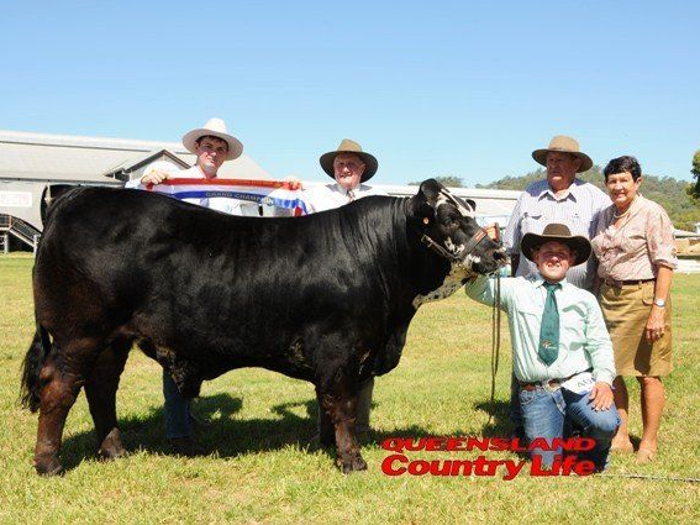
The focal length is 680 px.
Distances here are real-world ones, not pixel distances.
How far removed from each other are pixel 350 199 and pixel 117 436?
255 cm

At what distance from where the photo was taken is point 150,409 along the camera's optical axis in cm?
659

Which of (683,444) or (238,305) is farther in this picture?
(683,444)

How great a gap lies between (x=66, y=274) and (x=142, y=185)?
4.79 ft

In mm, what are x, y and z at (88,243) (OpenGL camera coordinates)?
(-1685, 119, -4371)

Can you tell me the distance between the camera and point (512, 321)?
493 centimetres

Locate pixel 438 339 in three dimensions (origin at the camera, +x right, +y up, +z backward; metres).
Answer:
(1.47, -1.26, -11.17)

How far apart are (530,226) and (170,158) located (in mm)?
40930

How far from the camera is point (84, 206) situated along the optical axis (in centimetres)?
448

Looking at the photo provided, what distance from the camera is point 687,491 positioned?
14.0 feet

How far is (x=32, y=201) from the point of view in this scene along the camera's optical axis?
1773 inches

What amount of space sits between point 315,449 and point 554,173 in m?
2.89

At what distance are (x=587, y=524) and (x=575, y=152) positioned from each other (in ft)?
9.10

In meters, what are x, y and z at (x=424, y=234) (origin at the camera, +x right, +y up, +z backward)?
(0.50, 0.19, -4.57)

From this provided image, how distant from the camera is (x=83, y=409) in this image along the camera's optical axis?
6480 millimetres

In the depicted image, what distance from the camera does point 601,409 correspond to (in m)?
4.54

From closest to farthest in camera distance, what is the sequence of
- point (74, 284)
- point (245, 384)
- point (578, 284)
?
point (74, 284) → point (578, 284) → point (245, 384)

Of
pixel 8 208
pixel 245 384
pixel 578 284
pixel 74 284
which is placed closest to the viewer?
pixel 74 284

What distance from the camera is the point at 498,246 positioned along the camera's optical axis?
14.6ft

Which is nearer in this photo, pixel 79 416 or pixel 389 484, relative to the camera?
pixel 389 484

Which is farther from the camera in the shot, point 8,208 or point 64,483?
point 8,208

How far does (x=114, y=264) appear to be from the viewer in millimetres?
4351

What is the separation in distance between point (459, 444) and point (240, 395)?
2.81m
